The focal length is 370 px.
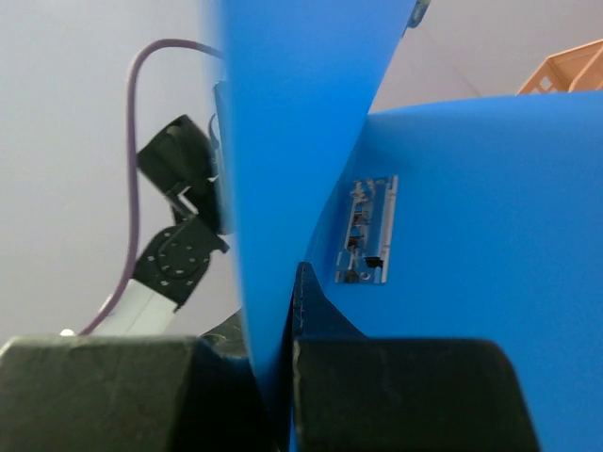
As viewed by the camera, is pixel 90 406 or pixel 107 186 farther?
pixel 107 186

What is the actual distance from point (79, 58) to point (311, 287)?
2.093ft

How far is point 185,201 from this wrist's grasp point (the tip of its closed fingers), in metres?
0.250

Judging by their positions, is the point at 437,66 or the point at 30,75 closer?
the point at 30,75

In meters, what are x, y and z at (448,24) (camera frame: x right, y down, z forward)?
(0.245, -0.351, 0.646)

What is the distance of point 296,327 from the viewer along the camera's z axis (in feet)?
0.269

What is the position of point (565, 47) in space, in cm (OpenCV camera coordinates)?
(36.8, -25.3, 52.5)

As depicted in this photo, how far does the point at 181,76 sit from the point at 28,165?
0.272 m

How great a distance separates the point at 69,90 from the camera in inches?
22.37

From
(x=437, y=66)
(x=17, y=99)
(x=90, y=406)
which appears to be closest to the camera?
(x=90, y=406)

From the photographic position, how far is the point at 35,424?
0.030 metres

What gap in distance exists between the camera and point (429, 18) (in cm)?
66.5

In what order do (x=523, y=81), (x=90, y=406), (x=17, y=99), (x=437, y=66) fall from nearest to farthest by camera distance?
(x=90, y=406), (x=17, y=99), (x=523, y=81), (x=437, y=66)

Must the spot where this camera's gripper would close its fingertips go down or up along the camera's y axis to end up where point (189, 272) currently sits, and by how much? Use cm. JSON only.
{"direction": "down", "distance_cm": 2.7}

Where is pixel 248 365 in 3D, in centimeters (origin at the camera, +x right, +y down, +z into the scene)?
(-0.8, 1.9, 4.9)

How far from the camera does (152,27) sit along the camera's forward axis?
56.9 centimetres

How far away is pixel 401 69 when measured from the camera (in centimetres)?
69.0

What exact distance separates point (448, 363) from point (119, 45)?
681mm

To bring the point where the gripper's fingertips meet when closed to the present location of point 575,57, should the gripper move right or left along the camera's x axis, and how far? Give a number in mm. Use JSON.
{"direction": "right", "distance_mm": 324}

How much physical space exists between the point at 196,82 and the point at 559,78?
1.698ft

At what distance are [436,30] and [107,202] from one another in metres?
0.650

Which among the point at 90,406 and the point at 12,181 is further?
the point at 12,181

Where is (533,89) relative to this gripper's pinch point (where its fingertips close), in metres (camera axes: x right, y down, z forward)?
(0.296, -0.192, 0.324)

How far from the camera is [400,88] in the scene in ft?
2.278

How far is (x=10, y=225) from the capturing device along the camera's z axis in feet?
1.875

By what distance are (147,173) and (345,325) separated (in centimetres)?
31.4

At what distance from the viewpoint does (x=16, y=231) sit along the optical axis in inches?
22.60
